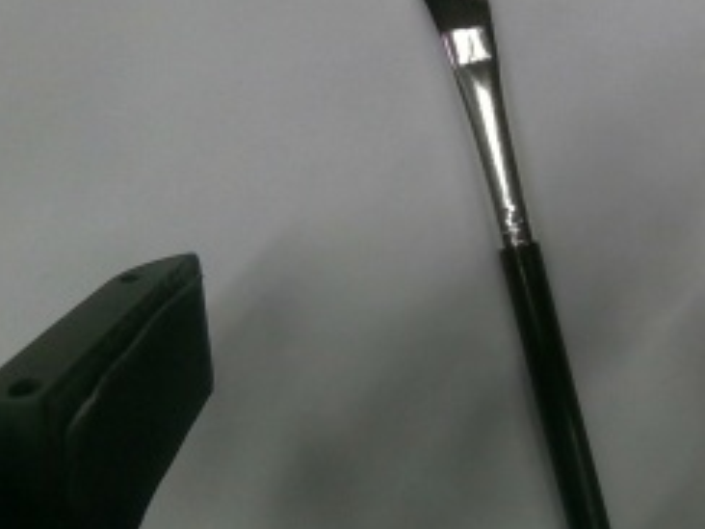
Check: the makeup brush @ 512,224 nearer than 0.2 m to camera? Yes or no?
yes

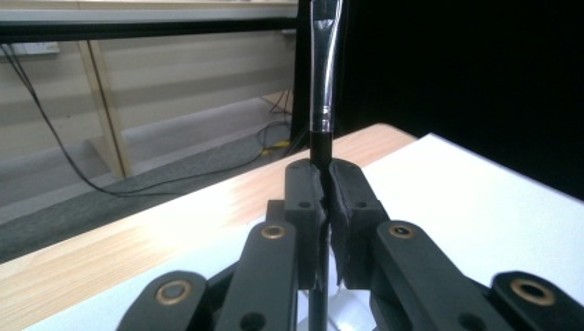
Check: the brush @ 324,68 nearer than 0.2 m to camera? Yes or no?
yes

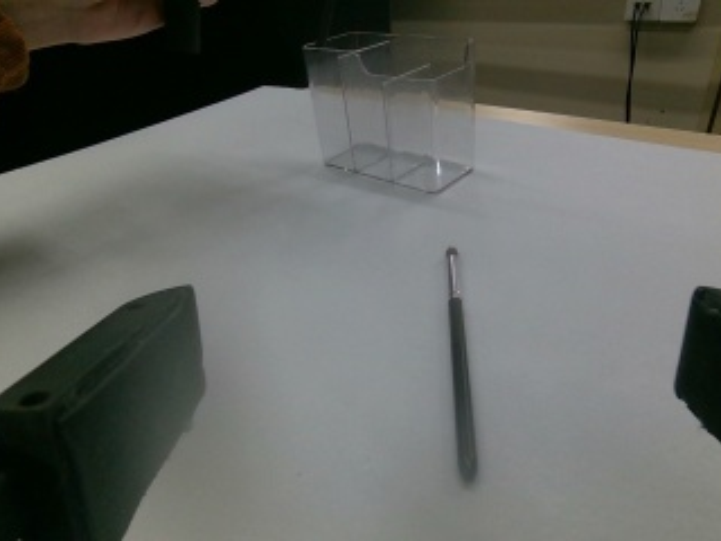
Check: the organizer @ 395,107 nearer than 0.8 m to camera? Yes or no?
yes

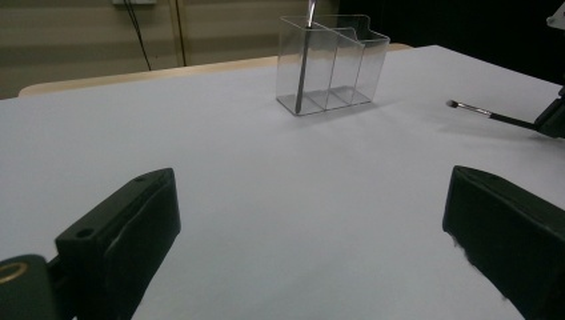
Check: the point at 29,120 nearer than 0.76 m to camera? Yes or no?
yes

